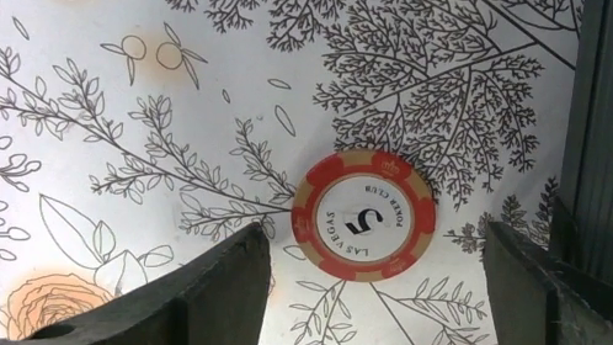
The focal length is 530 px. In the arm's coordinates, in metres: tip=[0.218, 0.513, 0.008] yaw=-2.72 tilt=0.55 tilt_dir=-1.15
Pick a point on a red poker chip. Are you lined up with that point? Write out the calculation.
Red poker chip: at (364, 206)
Where the gripper would land: (376, 233)
Error right in the picture ≈ -0.003 m
Error up in the picture ≈ 0.008 m
Picture right, in the arm's axes = (cos(yaw), sin(yaw)) = (cos(-2.72), sin(-2.72)) = (-0.912, -0.409)
Picture up, in the arm's axes = (-sin(yaw), cos(yaw)) = (0.409, -0.912)
Move = error right * picture right + error up * picture up = -0.003 * (-0.912, -0.409) + 0.008 * (0.409, -0.912) = (0.006, -0.006) m
Goal = tip + move = (0.218, 0.513) + (0.006, -0.006) = (0.224, 0.507) m
Length of the move = sqrt(0.006^2 + (-0.006)^2) = 0.008 m
Lined up (within 0.02 m)? 0.008 < 0.02, so yes
